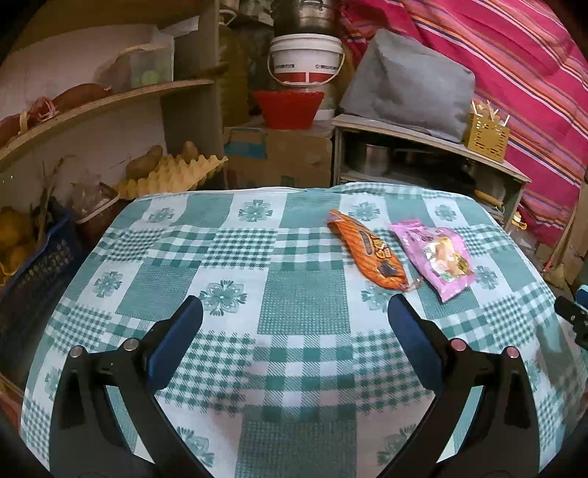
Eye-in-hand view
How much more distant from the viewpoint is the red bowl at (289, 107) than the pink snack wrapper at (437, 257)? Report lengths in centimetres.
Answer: The red bowl at (289, 107) is farther by 40.0 cm.
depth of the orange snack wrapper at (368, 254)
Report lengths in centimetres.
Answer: Looks like 22.8 cm.
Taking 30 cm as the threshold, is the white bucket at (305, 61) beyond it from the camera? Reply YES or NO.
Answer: YES
